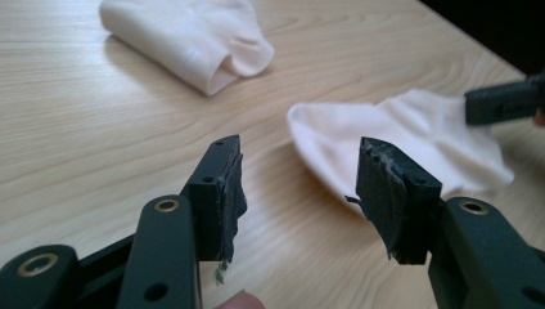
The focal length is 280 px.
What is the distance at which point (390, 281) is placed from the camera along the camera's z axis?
0.13m

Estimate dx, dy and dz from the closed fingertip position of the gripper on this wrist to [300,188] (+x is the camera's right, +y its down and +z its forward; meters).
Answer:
(0.005, 0.011, 0.036)

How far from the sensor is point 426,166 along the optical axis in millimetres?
189

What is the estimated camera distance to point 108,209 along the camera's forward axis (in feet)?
0.37

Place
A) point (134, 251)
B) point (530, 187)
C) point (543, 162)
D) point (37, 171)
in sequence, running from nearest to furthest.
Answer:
1. point (134, 251)
2. point (37, 171)
3. point (530, 187)
4. point (543, 162)

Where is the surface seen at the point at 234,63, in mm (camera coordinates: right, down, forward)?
(-25, -58, 179)

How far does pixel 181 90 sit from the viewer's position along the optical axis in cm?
16.5

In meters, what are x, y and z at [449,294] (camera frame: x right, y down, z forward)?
(0.042, 0.033, 0.065)

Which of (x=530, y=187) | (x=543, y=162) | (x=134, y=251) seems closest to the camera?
(x=134, y=251)

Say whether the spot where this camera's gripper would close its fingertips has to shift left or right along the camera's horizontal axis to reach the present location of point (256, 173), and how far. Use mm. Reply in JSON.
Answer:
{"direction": "left", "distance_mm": 18}

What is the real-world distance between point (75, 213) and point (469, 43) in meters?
0.54

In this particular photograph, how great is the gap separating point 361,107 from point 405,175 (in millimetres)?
125

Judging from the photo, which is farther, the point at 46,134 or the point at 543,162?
the point at 543,162

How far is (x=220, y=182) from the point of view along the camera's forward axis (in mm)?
75

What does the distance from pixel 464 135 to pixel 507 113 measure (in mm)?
29

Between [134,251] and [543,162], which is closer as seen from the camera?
[134,251]

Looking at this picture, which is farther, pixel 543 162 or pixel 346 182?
pixel 543 162

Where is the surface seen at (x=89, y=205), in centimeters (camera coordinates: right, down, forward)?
(-7.3, 2.0, 11.0)

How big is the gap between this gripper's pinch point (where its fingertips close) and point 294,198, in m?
0.03

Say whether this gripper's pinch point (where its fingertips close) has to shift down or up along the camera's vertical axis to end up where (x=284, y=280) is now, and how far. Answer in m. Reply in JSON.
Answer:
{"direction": "down", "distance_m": 0.045}

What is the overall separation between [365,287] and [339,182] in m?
0.05

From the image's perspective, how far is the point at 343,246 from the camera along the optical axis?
0.14m

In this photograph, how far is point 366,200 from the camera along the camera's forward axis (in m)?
0.10

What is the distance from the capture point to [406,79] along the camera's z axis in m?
0.27

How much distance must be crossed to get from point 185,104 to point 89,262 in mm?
110

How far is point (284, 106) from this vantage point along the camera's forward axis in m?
0.19

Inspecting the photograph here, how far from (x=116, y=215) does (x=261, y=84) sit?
0.12m
